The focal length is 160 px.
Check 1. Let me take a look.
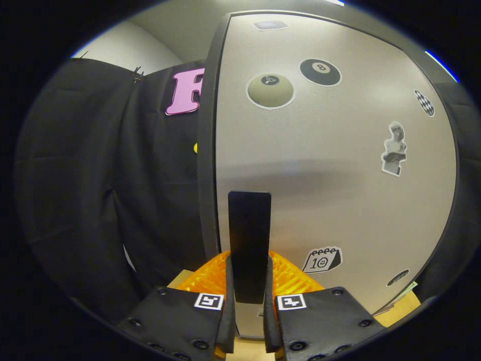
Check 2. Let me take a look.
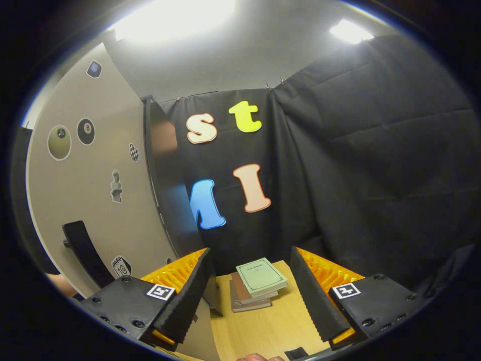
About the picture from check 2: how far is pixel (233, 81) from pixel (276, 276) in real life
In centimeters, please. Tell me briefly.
As the crow flies, pixel (276, 276) to pixel (233, 81) is 149.3 centimetres.
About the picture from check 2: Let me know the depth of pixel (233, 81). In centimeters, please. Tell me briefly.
The distance from the camera to pixel (233, 81) is 108.5 centimetres.
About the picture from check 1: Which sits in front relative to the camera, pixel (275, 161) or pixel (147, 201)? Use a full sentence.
In the comparison between pixel (275, 161) and pixel (147, 201), the closer to the camera is pixel (275, 161).
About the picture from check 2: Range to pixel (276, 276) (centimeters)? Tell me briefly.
Looking through the camera, pixel (276, 276) is about 52.7 centimetres away.
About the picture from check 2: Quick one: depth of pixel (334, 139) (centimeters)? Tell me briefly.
The picture puts pixel (334, 139) at a depth of 67.6 centimetres.
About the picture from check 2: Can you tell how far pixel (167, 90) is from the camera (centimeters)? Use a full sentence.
Relative to the camera, pixel (167, 90) sits at a depth of 98.2 centimetres.
